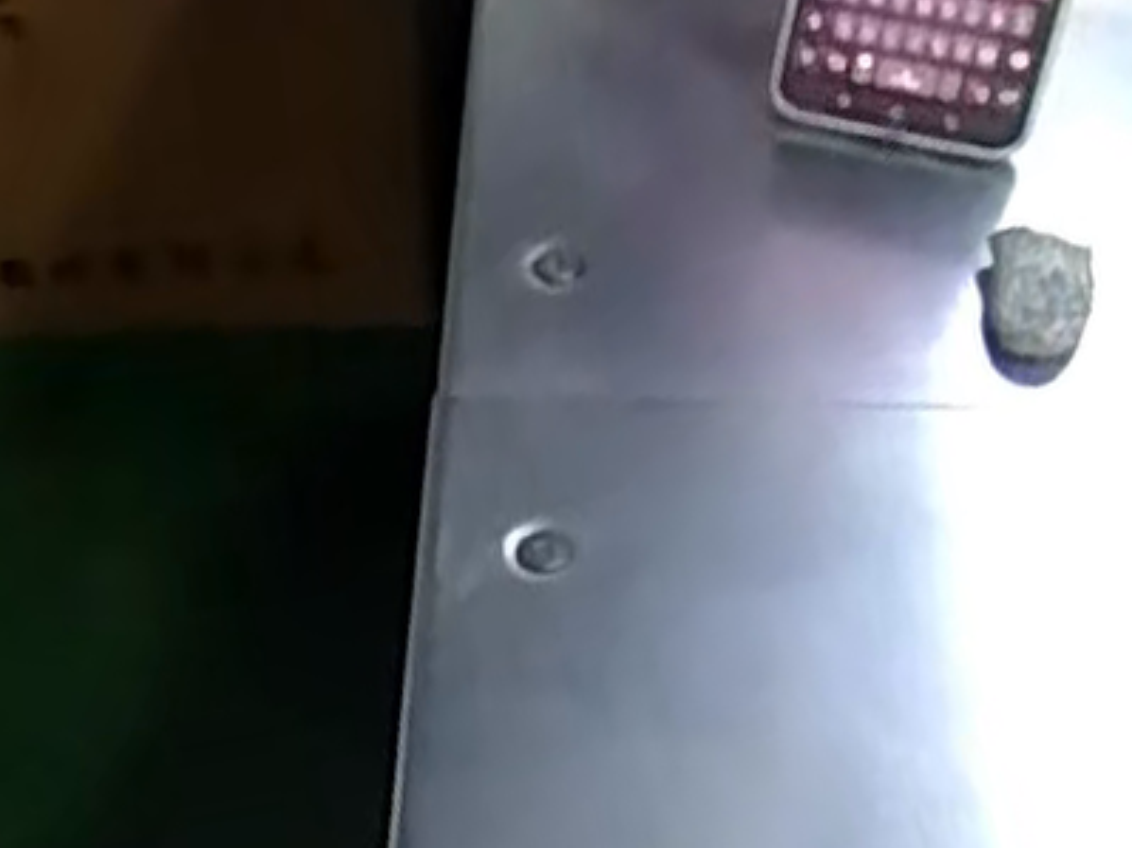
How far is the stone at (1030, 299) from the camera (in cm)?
52.6
